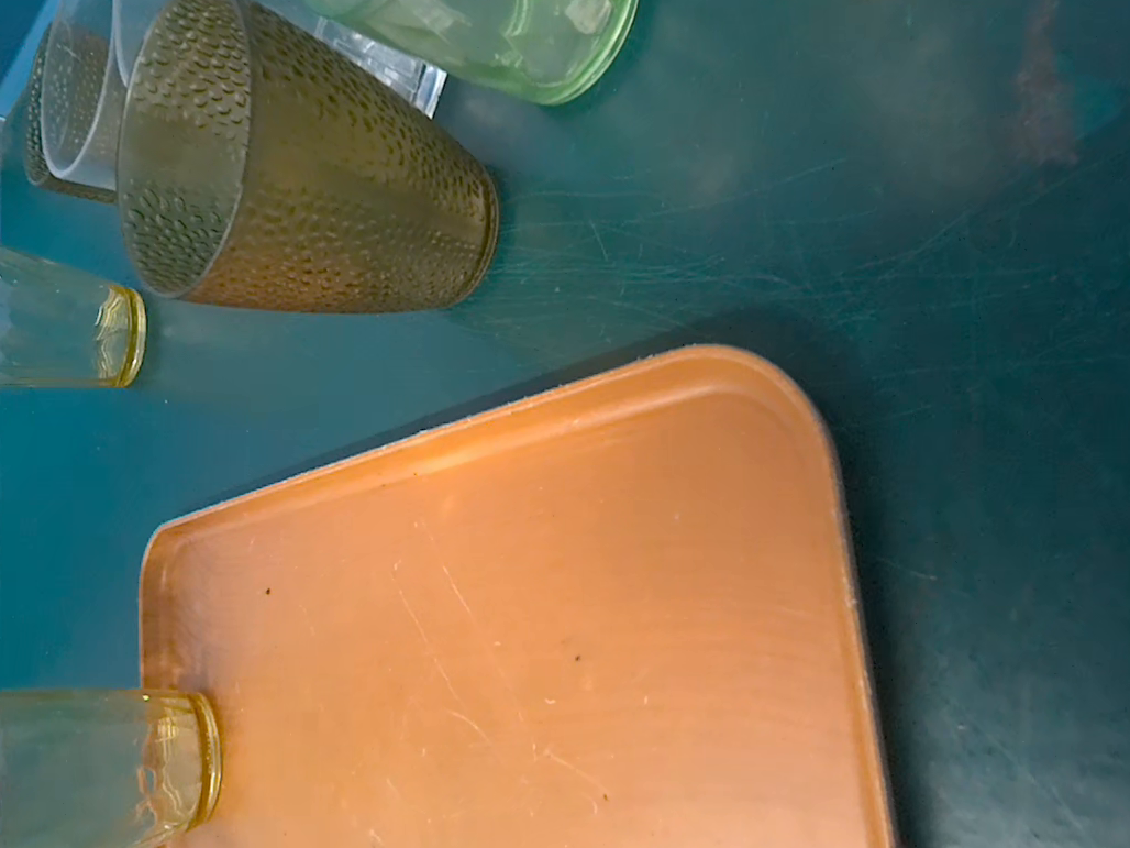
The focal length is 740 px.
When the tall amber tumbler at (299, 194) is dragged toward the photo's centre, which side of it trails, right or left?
left
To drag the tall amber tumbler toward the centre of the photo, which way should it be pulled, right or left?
right
